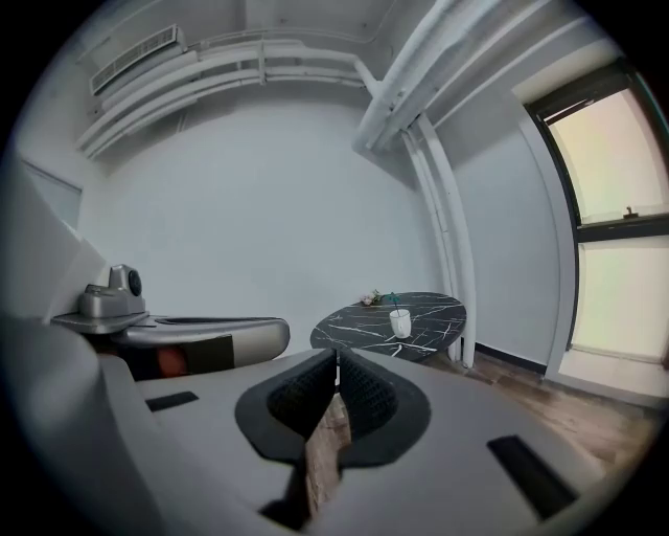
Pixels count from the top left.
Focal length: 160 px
Q1. Depth estimate for pixel (x=395, y=253), please. (in cm) Answer in a sentence.
A1. Pixel (x=395, y=253) lies at roughly 136 cm from the camera.

Q2. How far is pixel (x=362, y=156) from where the picture was taken? (in cm) Answer in a sentence.
A2. From where the picture was taken, pixel (x=362, y=156) is about 131 cm away.

Q3. depth check: pixel (x=398, y=341) vs pixel (x=374, y=274), which is farther
Answer in a sentence.
A3. Given pixel (x=398, y=341) and pixel (x=374, y=274), the farther one from the lens is pixel (x=374, y=274).

Q4. Between pixel (x=395, y=253) and pixel (x=316, y=168), what's the distance? (in cm) Answer in a sentence.
A4. The straight-line distance between pixel (x=395, y=253) and pixel (x=316, y=168) is 101 cm.

Q5. Pixel (x=374, y=274) to pixel (x=353, y=209), how far? (in cm) Answer in a sentence.
A5. Taking depth into account, pixel (x=374, y=274) and pixel (x=353, y=209) are 57 cm apart.

